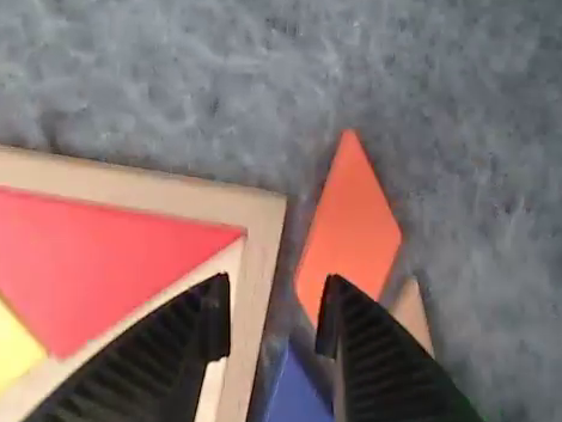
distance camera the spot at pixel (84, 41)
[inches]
Roughly 5.9 inches
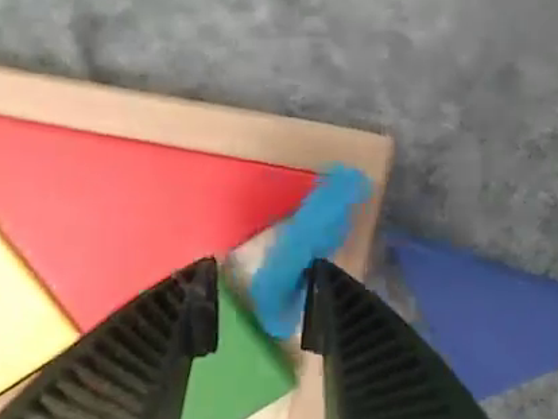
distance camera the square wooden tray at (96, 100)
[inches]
Roughly 5.1 inches
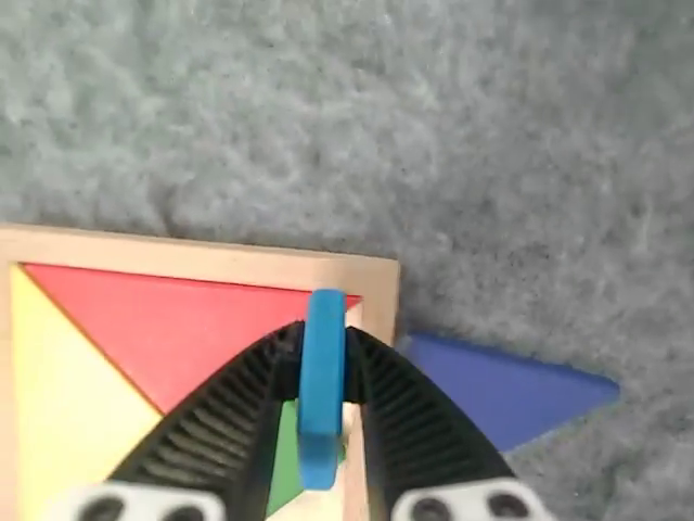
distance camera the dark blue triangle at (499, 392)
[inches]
Roughly 5.9 inches
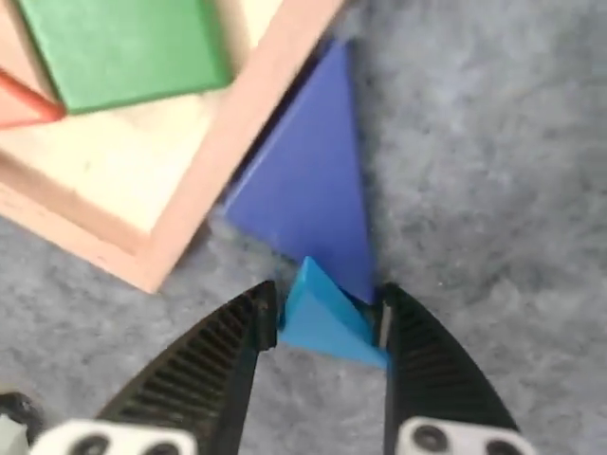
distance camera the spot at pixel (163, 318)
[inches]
Roughly 5.2 inches
